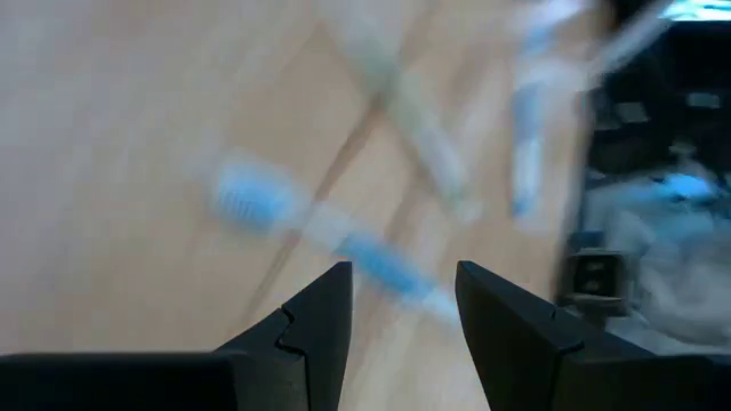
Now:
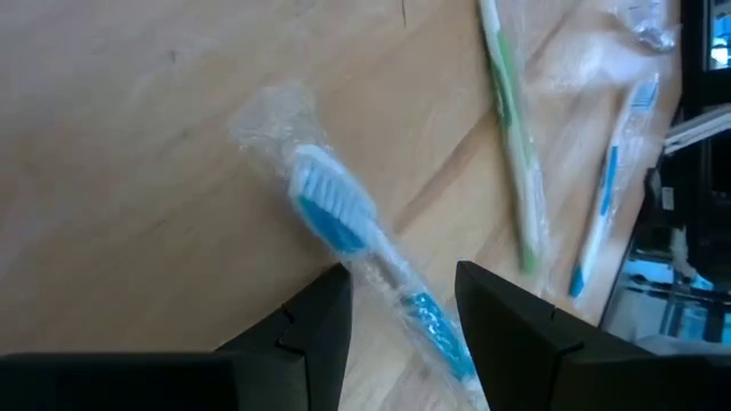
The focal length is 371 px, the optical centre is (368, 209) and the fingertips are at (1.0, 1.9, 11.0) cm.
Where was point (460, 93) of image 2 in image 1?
[339, 93]
